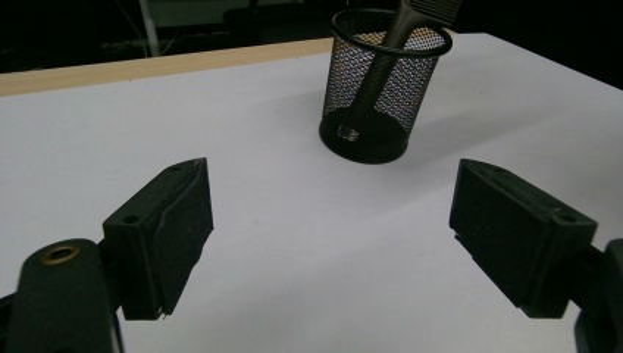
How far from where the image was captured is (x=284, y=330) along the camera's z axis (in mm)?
163

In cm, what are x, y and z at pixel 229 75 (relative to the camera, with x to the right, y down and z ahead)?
(-9.1, -11.4, 36.2)

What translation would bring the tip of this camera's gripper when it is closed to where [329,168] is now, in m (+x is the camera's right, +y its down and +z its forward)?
(0.006, -0.013, 0.148)

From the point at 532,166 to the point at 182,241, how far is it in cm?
31.8

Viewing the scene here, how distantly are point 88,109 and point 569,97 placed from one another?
1.811ft

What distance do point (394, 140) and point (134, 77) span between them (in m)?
0.313

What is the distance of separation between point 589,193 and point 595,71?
55.5 centimetres

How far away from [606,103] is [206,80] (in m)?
0.500

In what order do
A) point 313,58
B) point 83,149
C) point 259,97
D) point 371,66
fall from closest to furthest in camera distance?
1. point 371,66
2. point 83,149
3. point 259,97
4. point 313,58

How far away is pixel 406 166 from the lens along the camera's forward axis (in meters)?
0.272

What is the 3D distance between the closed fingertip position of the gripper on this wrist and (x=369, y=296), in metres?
0.097

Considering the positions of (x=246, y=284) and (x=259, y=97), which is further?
(x=259, y=97)

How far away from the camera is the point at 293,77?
0.372m

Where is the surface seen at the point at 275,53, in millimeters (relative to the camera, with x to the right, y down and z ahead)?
(-50, -178, 465)

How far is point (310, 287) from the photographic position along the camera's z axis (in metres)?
0.182

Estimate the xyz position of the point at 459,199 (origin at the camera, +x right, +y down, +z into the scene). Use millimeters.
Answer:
(45, 7, 95)

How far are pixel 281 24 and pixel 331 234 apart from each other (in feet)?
3.390

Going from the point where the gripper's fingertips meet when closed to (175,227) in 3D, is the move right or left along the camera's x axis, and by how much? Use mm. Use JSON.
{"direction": "left", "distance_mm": 44}

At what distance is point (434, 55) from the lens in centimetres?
21.2

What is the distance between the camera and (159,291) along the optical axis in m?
0.072

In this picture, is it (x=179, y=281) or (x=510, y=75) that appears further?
(x=510, y=75)

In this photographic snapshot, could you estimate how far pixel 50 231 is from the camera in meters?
0.189

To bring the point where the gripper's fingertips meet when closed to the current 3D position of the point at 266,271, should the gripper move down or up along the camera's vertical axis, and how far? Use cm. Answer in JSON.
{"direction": "down", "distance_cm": 4.9}

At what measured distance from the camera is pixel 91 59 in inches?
55.04

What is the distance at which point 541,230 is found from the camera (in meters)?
0.068

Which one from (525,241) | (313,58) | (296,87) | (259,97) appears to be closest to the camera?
(525,241)

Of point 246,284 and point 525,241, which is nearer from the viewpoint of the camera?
point 525,241
